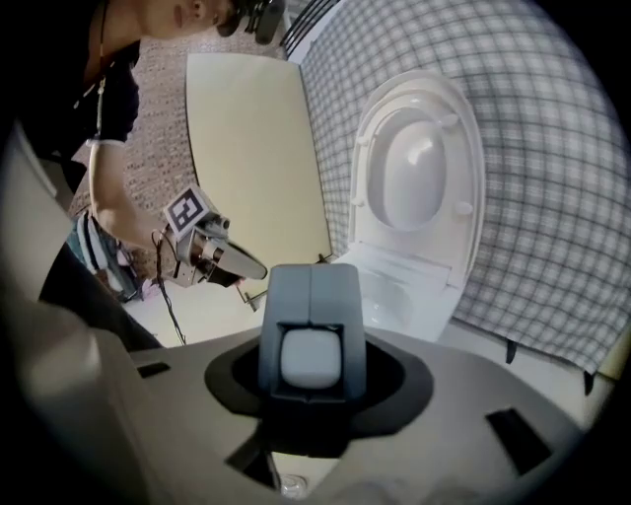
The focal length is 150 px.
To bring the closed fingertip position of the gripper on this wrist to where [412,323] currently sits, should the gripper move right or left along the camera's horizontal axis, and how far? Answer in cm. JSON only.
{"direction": "right", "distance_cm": 19.1}

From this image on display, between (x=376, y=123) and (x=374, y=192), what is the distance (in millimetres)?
204

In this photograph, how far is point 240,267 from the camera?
216 mm

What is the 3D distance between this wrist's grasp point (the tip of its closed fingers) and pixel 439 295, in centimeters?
32.7

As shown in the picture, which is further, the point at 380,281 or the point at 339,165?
the point at 339,165

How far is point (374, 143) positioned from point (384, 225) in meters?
0.24

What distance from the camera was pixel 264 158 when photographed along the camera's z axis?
870 mm

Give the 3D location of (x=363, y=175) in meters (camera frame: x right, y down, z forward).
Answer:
(0.142, -0.233, 0.418)

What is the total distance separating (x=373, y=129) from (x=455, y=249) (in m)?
0.38

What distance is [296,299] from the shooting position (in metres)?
0.07

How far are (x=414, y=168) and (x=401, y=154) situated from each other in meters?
0.06

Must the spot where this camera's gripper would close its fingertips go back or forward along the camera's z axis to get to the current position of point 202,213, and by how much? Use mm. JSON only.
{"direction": "forward", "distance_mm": 72}

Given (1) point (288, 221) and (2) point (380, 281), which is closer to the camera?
(2) point (380, 281)

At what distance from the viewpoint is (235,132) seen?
2.327 feet

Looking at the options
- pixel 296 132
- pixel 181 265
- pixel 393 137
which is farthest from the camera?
pixel 296 132

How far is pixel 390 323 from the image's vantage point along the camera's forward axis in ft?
1.28

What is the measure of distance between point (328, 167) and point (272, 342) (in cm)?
113.9

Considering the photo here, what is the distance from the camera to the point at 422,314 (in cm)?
24.9

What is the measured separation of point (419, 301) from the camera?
28.0 centimetres

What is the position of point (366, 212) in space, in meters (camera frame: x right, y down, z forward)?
(0.158, -0.123, 0.454)

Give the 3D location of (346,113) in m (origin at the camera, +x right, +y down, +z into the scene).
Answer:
(0.164, -0.758, 0.643)

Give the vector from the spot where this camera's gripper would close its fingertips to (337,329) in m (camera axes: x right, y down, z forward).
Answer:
(0.018, -0.013, -0.036)

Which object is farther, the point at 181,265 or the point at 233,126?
the point at 233,126

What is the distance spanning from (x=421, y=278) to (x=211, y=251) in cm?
43.8

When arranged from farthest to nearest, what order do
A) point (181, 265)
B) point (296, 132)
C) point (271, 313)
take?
point (296, 132) > point (181, 265) > point (271, 313)

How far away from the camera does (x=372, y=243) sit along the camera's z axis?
46.8 cm

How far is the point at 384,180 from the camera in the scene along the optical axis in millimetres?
420
